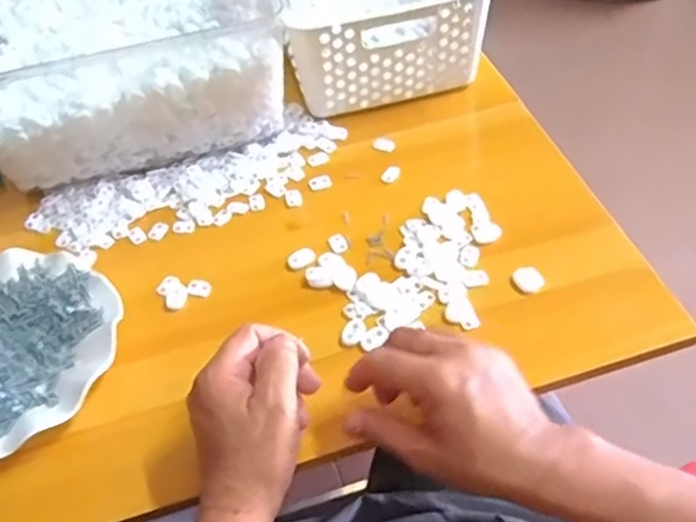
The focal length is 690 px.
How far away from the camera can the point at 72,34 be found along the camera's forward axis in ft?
2.318

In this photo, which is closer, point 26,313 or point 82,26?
point 26,313

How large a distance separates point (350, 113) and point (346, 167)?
0.237 ft

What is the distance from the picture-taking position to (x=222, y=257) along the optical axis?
588mm

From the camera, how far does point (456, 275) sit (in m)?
0.549

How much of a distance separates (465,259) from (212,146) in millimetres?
263

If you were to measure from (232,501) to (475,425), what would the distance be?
14.5 centimetres

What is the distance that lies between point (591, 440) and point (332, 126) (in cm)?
40.0

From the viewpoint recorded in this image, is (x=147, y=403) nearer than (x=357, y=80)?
Yes

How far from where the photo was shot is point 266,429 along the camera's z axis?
0.396 meters

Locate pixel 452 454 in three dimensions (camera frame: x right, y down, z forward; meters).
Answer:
(0.061, 0.112, 0.398)

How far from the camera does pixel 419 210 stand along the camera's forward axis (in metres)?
0.604

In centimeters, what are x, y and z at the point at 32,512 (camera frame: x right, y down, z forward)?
(-21.0, 16.8, 45.7)

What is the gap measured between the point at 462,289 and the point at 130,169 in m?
0.331

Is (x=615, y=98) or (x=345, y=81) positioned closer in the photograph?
(x=345, y=81)

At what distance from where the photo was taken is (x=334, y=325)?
533 millimetres

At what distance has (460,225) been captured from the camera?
0.583 metres

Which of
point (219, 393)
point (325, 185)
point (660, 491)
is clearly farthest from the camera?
point (325, 185)

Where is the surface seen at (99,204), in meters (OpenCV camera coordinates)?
(-0.227, -0.052, 0.634)

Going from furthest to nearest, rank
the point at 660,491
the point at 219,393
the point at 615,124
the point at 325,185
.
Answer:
the point at 615,124 > the point at 325,185 > the point at 219,393 > the point at 660,491

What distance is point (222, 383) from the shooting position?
1.365 feet

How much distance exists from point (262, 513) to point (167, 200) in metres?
0.335

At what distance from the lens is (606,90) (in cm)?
168.6
